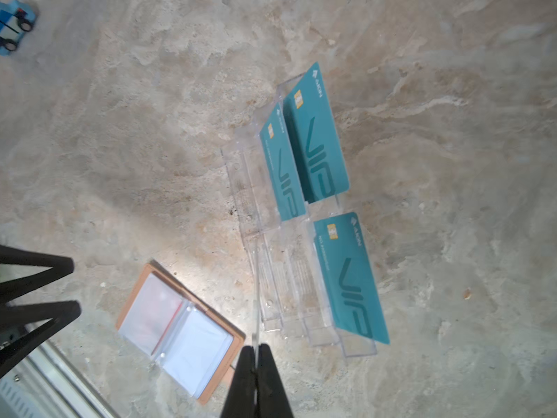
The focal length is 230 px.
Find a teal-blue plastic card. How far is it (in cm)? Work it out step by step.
Location: (275, 140)
Edge pixels: (269, 116), (294, 216)
Apparent size = sqrt((294 - 269)^2 + (216 - 116)^2) = 103 px
Real size: about 8.7 cm
Depth = focal length * real size / apparent size = 230 * 8.7 / 103 = 19.4 cm
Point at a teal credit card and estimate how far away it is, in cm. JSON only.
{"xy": [340, 244], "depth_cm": 17.8}
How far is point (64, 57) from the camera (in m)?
0.349
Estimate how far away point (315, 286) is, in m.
0.272
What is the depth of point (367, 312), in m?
0.168
